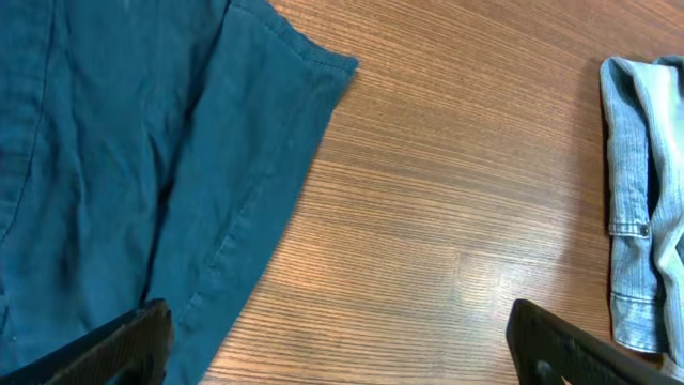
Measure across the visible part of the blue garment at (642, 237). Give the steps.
True size ≈ 23.7 cm
Opposite edges: (642, 63), (642, 350)
Size in the image = 350 - 63 = 287 px
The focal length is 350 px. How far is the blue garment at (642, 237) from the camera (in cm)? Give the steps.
Depth = focal length · true size / size in the image = 350 · 23.7 / 287 = 28.9 cm
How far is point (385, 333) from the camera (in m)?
0.228
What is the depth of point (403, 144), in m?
0.241
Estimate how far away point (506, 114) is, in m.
0.269
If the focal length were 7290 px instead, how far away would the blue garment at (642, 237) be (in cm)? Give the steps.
Depth = focal length · true size / size in the image = 7290 · 23.7 / 287 = 602.0 cm
